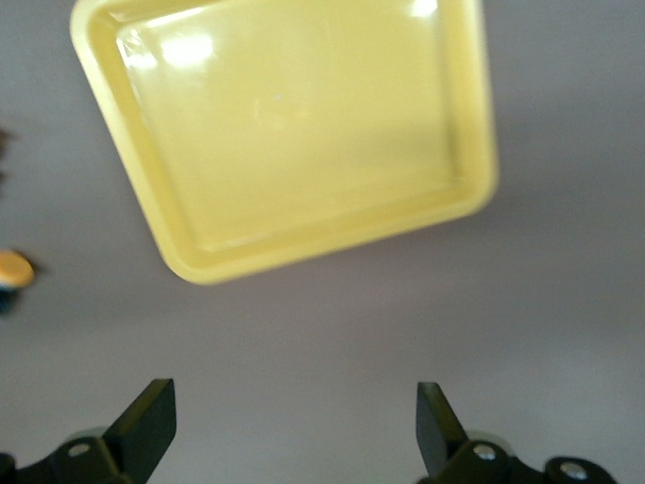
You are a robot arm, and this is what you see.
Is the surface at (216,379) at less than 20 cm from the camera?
no
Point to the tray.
(292,121)
